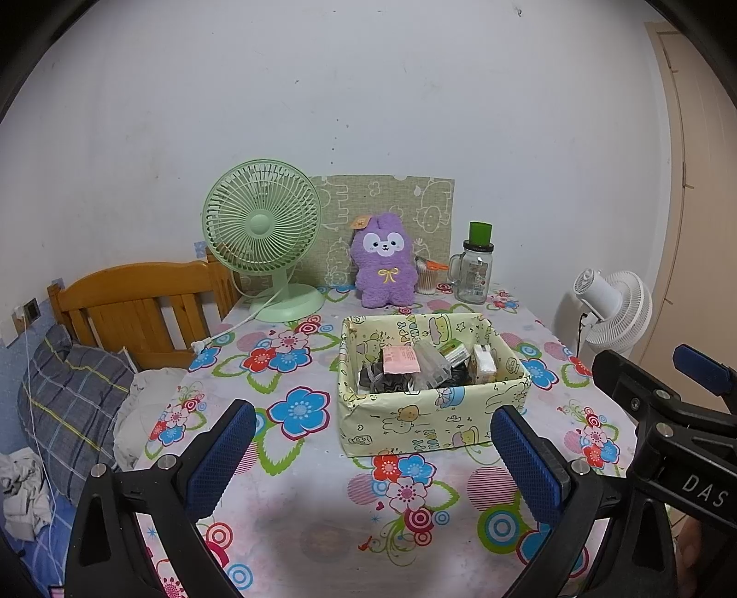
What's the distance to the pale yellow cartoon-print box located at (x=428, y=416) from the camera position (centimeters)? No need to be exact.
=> 25 centimeters or so.
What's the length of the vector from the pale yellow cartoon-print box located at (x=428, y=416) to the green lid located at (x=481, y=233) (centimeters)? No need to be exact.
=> approx 47 centimeters
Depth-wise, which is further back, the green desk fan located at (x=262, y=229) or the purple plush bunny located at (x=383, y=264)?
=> The purple plush bunny lies farther out.
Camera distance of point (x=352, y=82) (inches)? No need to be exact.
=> Approximately 19 inches.
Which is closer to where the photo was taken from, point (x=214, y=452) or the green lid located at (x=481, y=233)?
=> Looks like point (x=214, y=452).
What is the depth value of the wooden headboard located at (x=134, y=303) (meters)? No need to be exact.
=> The camera is 0.65 meters from the wooden headboard located at (x=134, y=303).
